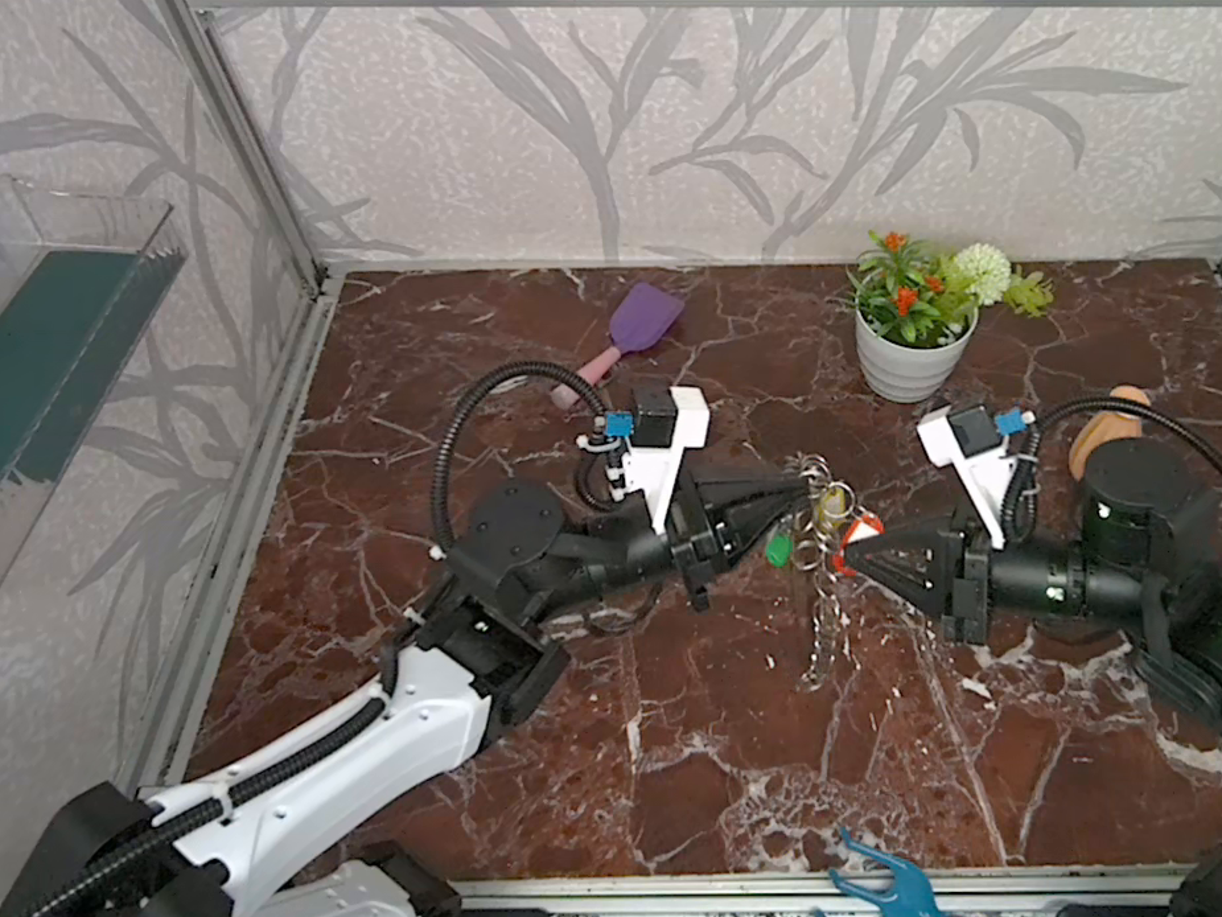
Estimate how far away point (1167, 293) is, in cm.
121.4
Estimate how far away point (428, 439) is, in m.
1.070
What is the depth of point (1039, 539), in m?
0.618
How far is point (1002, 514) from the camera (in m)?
0.604
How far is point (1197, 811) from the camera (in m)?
0.826
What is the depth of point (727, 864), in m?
0.799
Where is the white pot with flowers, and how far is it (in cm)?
(914, 315), 99.2 cm
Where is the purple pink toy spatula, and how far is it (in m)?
(644, 315), 1.175 m
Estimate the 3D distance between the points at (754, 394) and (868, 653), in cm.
32.2
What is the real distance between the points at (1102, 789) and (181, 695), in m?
0.843
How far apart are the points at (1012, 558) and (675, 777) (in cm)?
40.2
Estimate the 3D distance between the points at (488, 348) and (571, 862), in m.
0.576
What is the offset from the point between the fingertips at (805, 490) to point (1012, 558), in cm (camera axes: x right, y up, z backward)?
12.6, -3.4, 6.0
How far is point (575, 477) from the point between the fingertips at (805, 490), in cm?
15.7
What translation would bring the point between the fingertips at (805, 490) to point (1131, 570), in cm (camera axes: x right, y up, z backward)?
18.1, -3.1, 10.7
